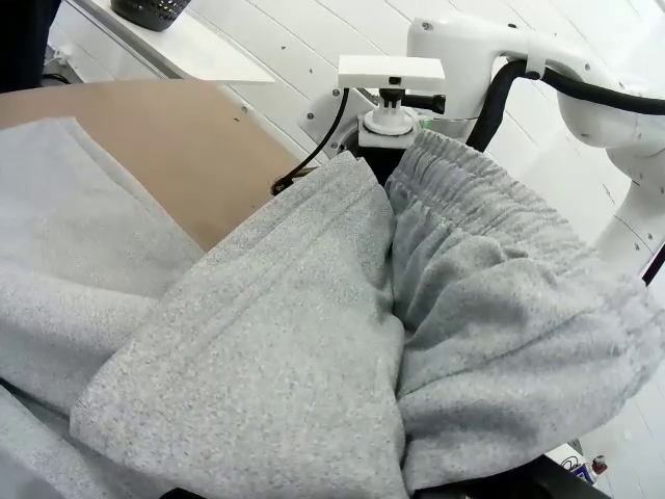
How far away from the viewer does point [584, 26] sit? About 49.8 in.
How far away from the viewer does point [160, 161] sit? About 15.9 in.
How far away from the viewer does point [163, 89] sit? About 21.1 in.
